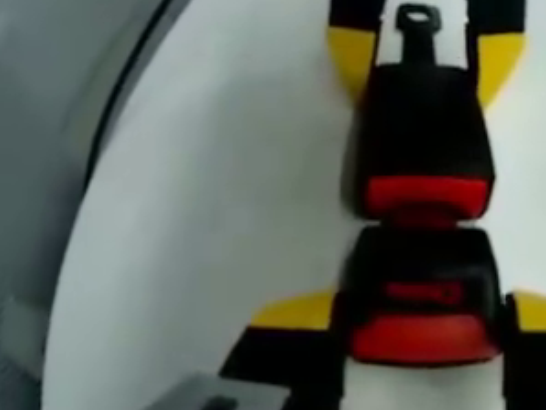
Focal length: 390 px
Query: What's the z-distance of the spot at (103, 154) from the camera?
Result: about 20.9cm
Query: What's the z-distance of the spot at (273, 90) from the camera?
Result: about 19.9cm
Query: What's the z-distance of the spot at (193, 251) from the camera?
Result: about 16.5cm
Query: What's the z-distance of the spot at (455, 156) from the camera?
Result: about 11.9cm
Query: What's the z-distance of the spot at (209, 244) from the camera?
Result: about 16.5cm
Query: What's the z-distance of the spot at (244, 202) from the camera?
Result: about 17.0cm
